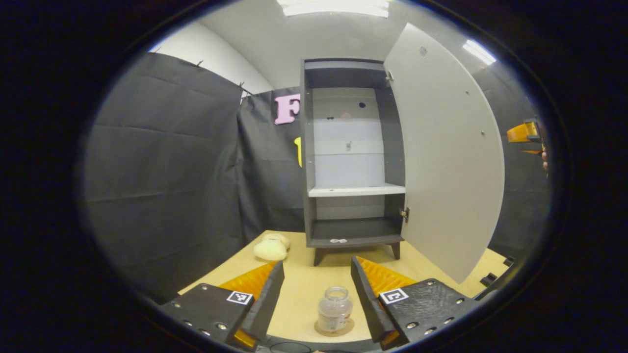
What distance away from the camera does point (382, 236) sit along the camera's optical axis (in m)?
0.54

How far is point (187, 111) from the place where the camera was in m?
0.72

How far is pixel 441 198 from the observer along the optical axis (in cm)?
29.5

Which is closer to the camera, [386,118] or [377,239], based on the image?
[377,239]

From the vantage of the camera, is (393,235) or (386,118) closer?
(393,235)

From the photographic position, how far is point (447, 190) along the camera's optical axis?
274mm

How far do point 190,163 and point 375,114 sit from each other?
1.18m

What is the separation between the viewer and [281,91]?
4.293 feet

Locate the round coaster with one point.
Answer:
[349, 325]

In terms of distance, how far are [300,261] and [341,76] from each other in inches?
39.66

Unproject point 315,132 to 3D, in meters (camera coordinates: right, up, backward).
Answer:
(0.016, 0.280, -0.803)

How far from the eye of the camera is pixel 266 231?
3.379ft

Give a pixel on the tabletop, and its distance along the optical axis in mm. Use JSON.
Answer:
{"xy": [304, 279], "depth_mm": 466}

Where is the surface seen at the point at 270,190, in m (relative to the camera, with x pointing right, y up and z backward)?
(-0.322, -0.103, -1.152)

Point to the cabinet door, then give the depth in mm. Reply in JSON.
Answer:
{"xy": [444, 152], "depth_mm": 277}

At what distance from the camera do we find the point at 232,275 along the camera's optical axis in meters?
0.45

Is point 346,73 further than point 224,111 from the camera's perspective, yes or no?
No

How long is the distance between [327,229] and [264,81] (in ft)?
10.10

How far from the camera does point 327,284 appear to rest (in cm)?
42.9

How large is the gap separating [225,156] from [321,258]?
1053 mm
